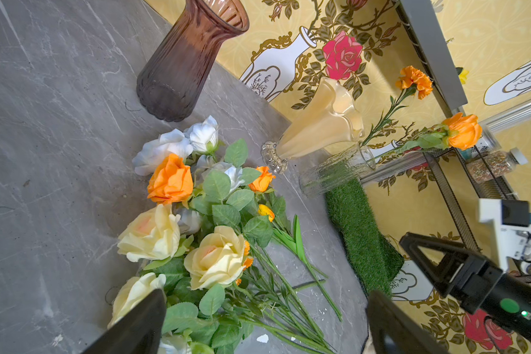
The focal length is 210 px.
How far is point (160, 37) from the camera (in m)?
0.481
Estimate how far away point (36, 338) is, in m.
0.215
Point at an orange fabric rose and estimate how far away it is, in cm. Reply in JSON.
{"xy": [465, 130], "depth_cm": 45.6}
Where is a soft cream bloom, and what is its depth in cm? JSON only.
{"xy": [150, 237], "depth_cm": 24.1}
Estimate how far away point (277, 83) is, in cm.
66.8
